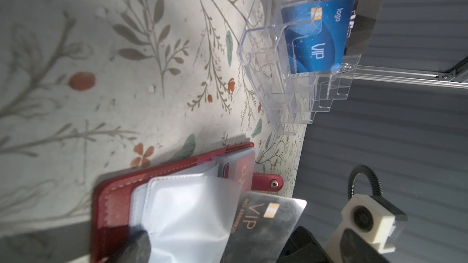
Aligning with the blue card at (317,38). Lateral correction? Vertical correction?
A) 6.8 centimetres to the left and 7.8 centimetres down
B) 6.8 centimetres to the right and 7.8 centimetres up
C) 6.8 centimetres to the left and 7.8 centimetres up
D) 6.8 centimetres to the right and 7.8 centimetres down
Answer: B)
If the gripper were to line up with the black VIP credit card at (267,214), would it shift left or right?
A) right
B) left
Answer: A)
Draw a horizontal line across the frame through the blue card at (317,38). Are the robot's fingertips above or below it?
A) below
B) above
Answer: A)
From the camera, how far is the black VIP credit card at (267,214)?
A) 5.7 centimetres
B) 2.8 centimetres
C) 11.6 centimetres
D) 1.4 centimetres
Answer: C)
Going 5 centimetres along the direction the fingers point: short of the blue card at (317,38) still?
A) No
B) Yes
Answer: B)
